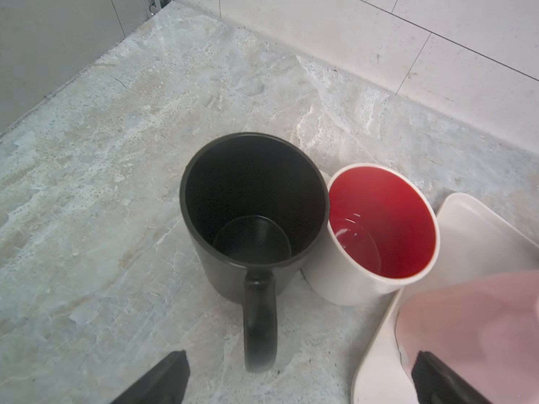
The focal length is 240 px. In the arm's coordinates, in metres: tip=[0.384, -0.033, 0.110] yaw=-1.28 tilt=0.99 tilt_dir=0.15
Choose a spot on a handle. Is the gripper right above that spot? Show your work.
Handle: pixel (258, 285)
Where the gripper would land: (269, 367)
Error right in the picture ≈ -0.017 m
Error up in the picture ≈ 0.034 m
Picture right, in the arm's axes = (cos(yaw), sin(yaw)) = (cos(-1.28), sin(-1.28)) = (0.287, -0.958)
Picture up, in the arm's axes = (-sin(yaw), cos(yaw)) = (0.958, 0.287)
Move = error right × picture right + error up × picture up = -0.017 × (0.287, -0.958) + 0.034 × (0.958, 0.287) = (0.028, 0.026) m
Goal = tip + move = (0.384, -0.033) + (0.028, 0.026) = (0.412, -0.007) m
Distance to move = √(0.028² + 0.026²) = 0.038 m
Lined up (within 0.02 m)? 0.038 ≥ 0.02, so no
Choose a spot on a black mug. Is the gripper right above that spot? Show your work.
Black mug: pixel (253, 187)
Where the gripper would land: (269, 367)
Error right in the picture ≈ -0.026 m
Error up in the picture ≈ 0.116 m
Picture right, in the arm's axes = (cos(yaw), sin(yaw)) = (cos(-1.28), sin(-1.28)) = (0.287, -0.958)
Picture up, in the arm's axes = (-sin(yaw), cos(yaw)) = (0.958, 0.287)
Move = error right × picture right + error up × picture up = -0.026 × (0.287, -0.958) + 0.116 × (0.958, 0.287) = (0.104, 0.058) m
Goal = tip + move = (0.384, -0.033) + (0.104, 0.058) = (0.488, 0.025) m
Distance to move = √(0.104² + 0.058²) = 0.119 m
Lined up (within 0.02 m)? 0.119 ≥ 0.02, so no
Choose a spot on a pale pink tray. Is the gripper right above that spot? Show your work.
Pale pink tray: pixel (486, 248)
Where the gripper would land: (269, 367)
Error right in the picture ≈ 0.240 m
Error up in the picture ≈ 0.110 m
Picture right, in the arm's axes = (cos(yaw), sin(yaw)) = (cos(-1.28), sin(-1.28)) = (0.287, -0.958)
Picture up, in the arm's axes = (-sin(yaw), cos(yaw)) = (0.958, 0.287)
Move = error right × picture right + error up × picture up = 0.240 × (0.287, -0.958) + 0.110 × (0.958, 0.287) = (0.174, -0.198) m
Goal = tip + move = (0.384, -0.033) + (0.174, -0.198) = (0.558, -0.231) m
Distance to move = √(0.174² + (-0.198)²) = 0.264 m
Lined up (within 0.02 m)? 0.264 ≥ 0.02, so no
